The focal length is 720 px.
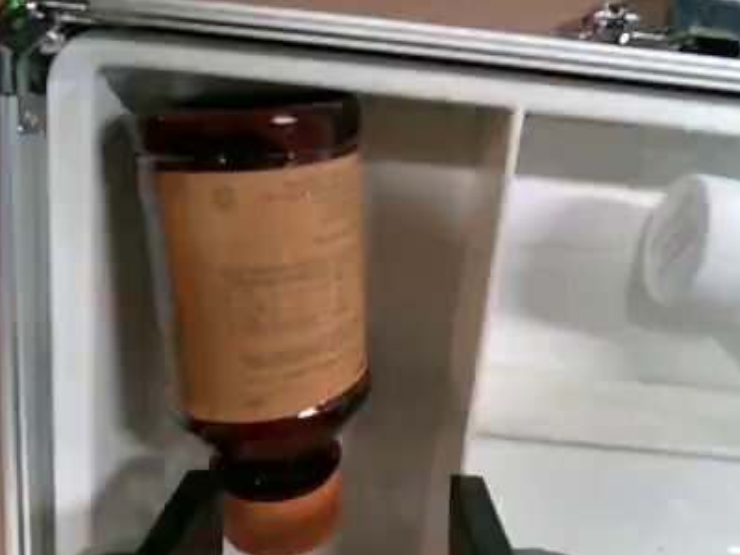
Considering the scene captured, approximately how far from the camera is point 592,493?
0.189m

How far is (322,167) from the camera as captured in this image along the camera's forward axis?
0.407 feet

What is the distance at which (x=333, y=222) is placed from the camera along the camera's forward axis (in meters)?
0.129

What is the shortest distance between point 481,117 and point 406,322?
0.171ft

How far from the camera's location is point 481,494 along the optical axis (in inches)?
5.28

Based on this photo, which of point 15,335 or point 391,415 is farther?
point 391,415

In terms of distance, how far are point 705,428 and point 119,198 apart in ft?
0.460

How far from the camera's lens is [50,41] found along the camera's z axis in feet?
0.407

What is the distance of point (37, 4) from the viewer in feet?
0.397

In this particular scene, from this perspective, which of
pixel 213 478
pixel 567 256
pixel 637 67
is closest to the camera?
pixel 637 67

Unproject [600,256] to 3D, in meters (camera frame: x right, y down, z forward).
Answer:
(0.055, -0.005, 0.171)

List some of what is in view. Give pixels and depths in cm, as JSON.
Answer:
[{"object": "iodophor", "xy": [259, 291], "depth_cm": 12.5}, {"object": "open medical kit", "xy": [39, 283], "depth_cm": 13.6}]

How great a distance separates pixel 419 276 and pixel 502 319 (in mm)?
24

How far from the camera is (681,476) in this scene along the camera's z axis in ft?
0.618

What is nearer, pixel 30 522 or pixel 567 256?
pixel 30 522

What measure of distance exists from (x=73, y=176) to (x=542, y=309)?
110 millimetres

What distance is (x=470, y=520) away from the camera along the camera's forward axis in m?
0.124

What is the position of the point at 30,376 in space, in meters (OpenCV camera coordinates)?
(-0.067, 0.019, 0.141)
